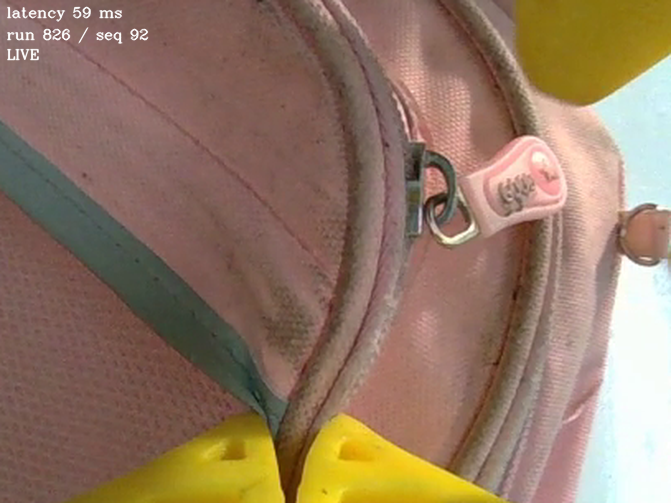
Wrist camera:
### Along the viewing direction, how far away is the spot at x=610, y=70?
9.0 centimeters.

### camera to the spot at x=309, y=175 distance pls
9.3 centimeters.

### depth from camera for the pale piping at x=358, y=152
9.0 centimeters.

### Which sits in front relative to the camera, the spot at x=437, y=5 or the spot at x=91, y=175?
The spot at x=91, y=175.

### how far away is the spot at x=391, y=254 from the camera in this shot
9.0 centimeters.

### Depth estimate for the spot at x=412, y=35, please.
12.2 centimeters.

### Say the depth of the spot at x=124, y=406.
9.8 centimeters.

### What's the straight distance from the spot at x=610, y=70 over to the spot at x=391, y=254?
3.8 centimeters.

